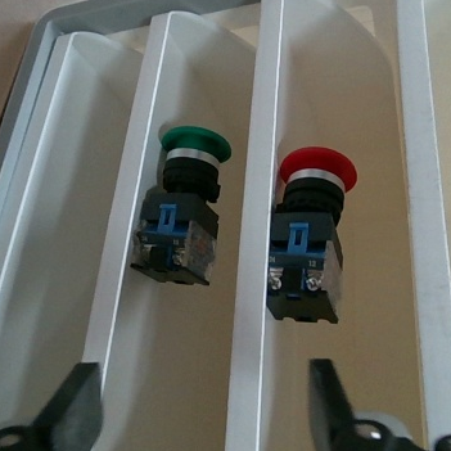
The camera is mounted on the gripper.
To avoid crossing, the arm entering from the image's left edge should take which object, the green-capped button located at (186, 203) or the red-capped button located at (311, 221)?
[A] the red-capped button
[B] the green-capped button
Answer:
[B] the green-capped button
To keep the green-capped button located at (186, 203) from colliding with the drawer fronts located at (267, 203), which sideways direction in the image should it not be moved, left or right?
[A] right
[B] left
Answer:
[A] right
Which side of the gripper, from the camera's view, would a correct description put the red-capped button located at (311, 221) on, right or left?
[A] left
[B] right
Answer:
[B] right
